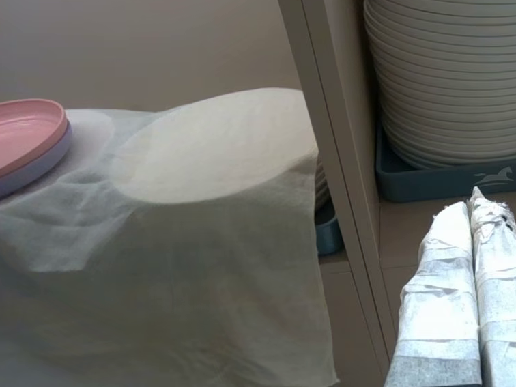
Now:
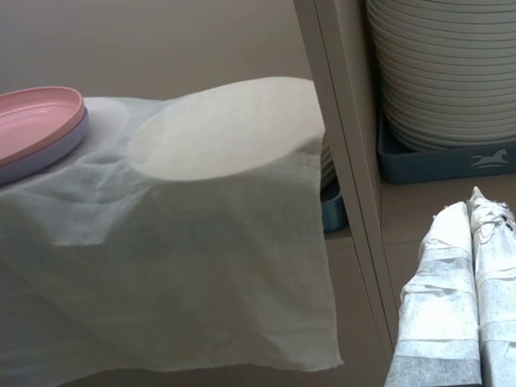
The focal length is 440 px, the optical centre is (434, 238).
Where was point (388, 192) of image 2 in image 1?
[387, 211]
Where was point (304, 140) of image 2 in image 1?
[297, 158]
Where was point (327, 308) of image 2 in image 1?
[323, 333]
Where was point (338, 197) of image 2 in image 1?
[333, 220]
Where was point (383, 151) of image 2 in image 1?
[382, 169]
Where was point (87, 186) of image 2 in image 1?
[68, 207]
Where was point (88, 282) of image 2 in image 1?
[69, 309]
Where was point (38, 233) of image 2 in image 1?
[14, 257]
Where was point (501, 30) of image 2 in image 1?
[506, 43]
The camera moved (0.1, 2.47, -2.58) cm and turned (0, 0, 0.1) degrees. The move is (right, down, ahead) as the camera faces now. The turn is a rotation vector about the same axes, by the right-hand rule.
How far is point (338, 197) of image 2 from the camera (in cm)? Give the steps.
Match in image 1: (333, 220)
Lens distortion: small
Corrected for the turn = (333, 220) rotated by (0, 0, -0.1) degrees = (333, 220)
Parallax in y = 220 − 197 = 23 px
Pixels from centre = 220 − 238 = -18 px
Depth = (focal length × move down − pixels from centre × move ahead) / parallax = (440 × 2.47 − (-18) × (-2.58)) / 23 = (1086.8 − 46.44) / 23 = 1040.36 / 23 = 45.2 cm
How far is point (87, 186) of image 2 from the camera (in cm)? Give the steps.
Match in image 1: (68, 207)
Lens distortion: too large to triangulate
Estimated depth ≈ 46.1 cm
